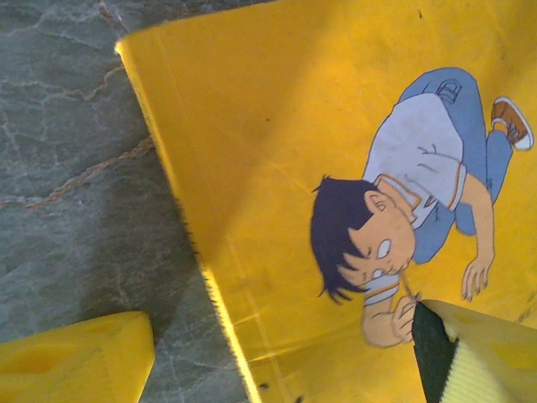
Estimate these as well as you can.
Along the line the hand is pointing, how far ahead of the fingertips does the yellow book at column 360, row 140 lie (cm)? 2.7 cm.
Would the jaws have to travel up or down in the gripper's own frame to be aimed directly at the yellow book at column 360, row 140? Up.
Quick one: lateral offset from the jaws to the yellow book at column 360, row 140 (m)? 0.021 m to the right.
